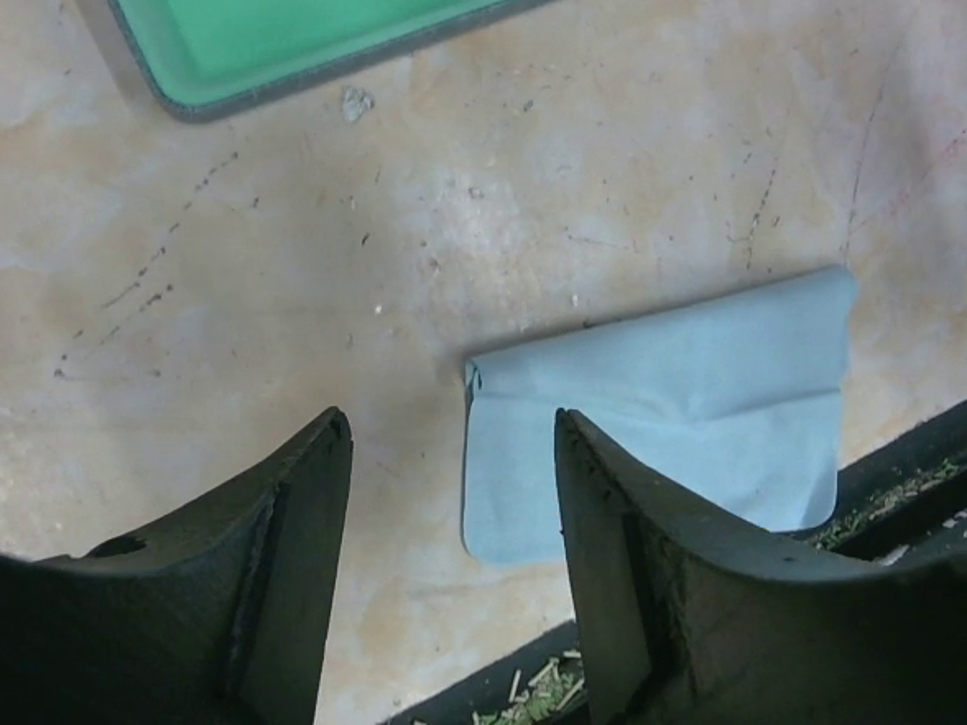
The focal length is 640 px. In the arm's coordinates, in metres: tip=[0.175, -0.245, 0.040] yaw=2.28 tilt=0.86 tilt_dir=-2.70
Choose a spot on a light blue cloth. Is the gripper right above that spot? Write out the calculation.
Light blue cloth: at (716, 392)
Spot straight below the gripper: (423, 408)
Offset right in the image ≈ 0.097 m
Offset up in the image ≈ 0.001 m
Image right, in the arm's axes = (cos(yaw), sin(yaw)) = (cos(2.28), sin(2.28)) = (-0.651, 0.759)
Image up, in the arm's axes = (-sin(yaw), cos(yaw)) = (-0.759, -0.651)
Move = offset right · image right + offset up · image up = 0.097 · (-0.651, 0.759) + 0.001 · (-0.759, -0.651) = (-0.064, 0.073) m
Goal = tip + move = (0.175, -0.245) + (-0.064, 0.073) = (0.111, -0.172) m
Length of the move = √((-0.064)² + 0.073²) = 0.097 m
Lined up (within 0.02 m)? 0.097 ≥ 0.02, so no
